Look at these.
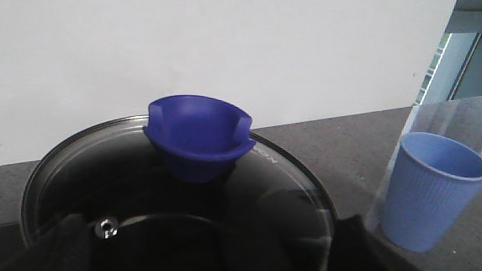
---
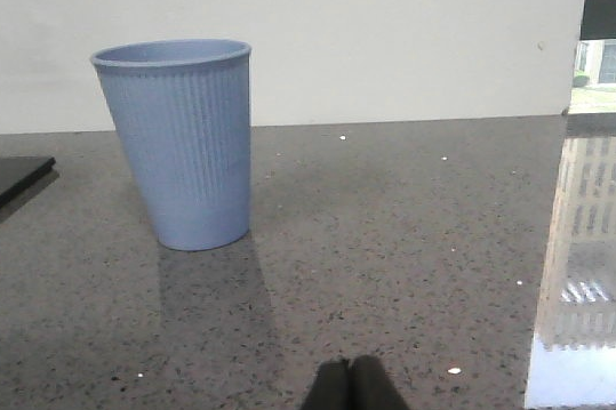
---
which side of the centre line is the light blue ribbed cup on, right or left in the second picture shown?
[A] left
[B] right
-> A
